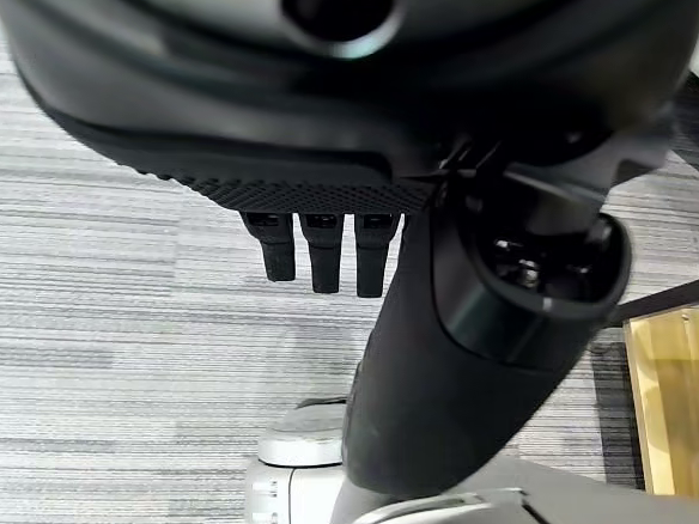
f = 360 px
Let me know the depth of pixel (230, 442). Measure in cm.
45.5 cm.
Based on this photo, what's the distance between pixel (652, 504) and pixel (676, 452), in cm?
49.2 cm.
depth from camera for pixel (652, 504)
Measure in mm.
86 mm.
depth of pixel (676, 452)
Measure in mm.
416 mm.
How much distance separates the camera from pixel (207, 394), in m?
0.466 m.
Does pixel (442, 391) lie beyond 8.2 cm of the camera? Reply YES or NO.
NO.
